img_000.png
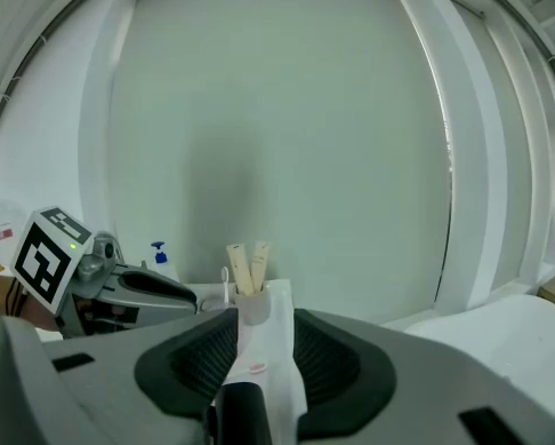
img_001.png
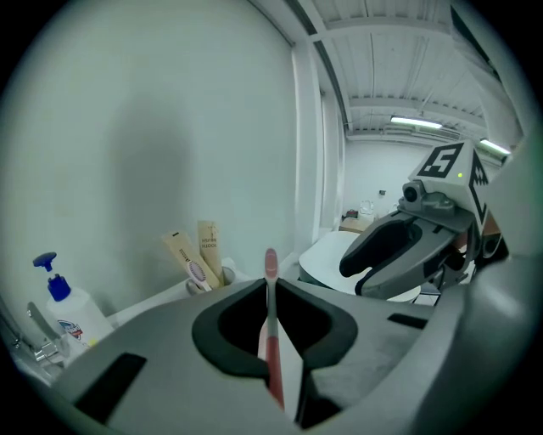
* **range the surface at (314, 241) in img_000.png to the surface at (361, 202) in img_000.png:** 8.4 in
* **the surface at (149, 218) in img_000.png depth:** 23.5 in
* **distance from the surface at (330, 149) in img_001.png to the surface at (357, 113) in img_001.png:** 68.2 in
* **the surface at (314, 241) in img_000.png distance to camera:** 23.9 in
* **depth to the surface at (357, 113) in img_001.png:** 81.0 in
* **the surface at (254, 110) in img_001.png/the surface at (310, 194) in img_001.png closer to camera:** the surface at (254, 110) in img_001.png
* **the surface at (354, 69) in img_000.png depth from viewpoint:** 19.7 in
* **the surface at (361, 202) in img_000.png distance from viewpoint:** 23.0 in
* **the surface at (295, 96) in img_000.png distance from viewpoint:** 20.6 in
